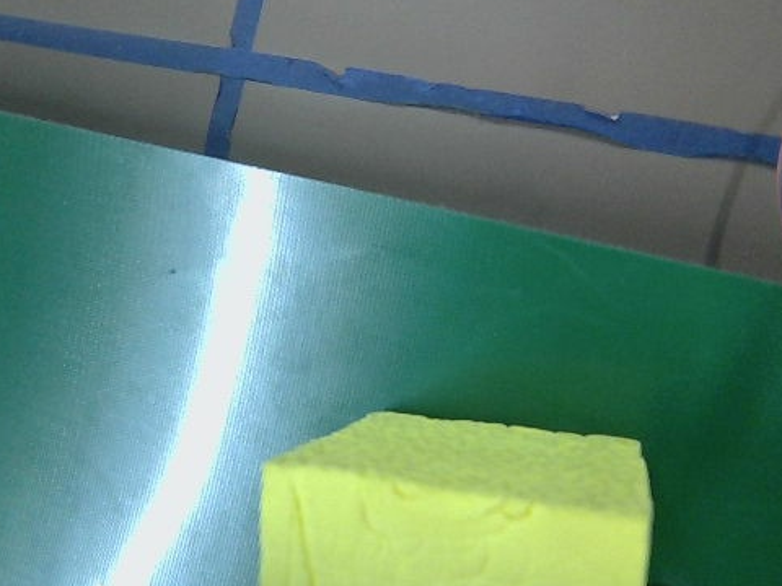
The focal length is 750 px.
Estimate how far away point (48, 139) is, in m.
0.205
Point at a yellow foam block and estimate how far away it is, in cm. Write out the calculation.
Position in the image: (448, 585)
Edge pixels: (259, 568), (645, 581)
Size in the image = √((645 − 259)² + (581 − 568)²) = 386 px
Actual size ≈ 6.4 cm
Depth = focal length × actual size ÷ size in the image = 750 × 6.4 ÷ 386 = 12.4 cm
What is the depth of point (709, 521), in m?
0.151
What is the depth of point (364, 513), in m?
0.127
